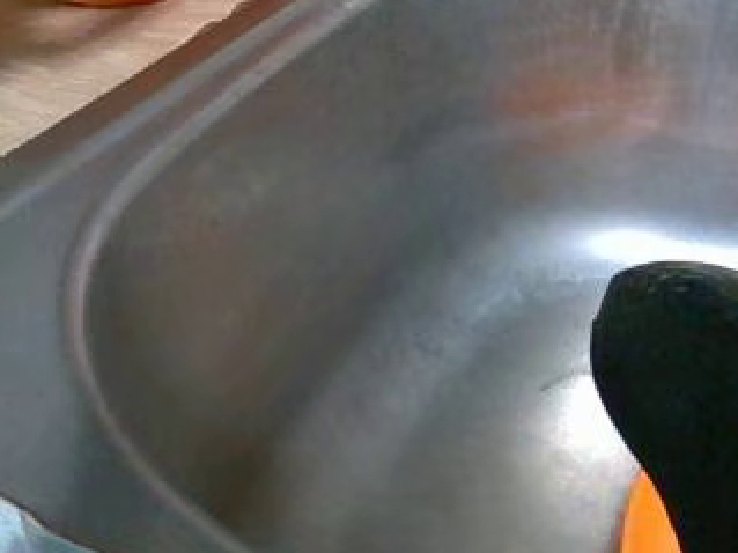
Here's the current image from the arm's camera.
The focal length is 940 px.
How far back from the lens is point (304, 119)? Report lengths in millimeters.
327 millimeters
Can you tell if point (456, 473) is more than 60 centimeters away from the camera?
nope
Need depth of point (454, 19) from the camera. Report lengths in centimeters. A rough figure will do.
39 centimeters
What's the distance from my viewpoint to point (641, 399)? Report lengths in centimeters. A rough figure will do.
10 centimeters
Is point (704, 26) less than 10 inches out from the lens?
nope
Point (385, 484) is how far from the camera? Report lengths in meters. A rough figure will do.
0.37 meters
